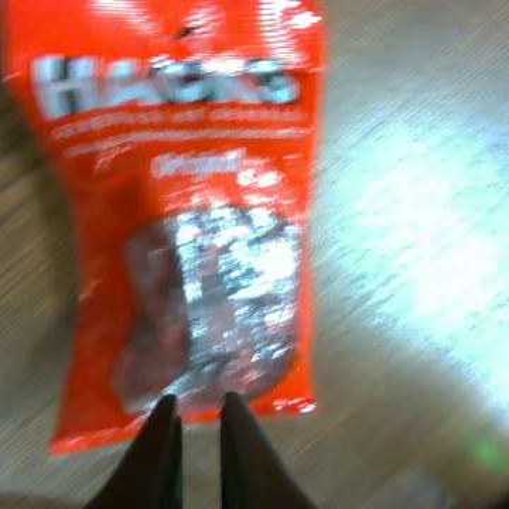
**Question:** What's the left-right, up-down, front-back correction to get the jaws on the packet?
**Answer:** 1.3 centimetres to the left, 5.5 centimetres up, 8.5 centimetres forward

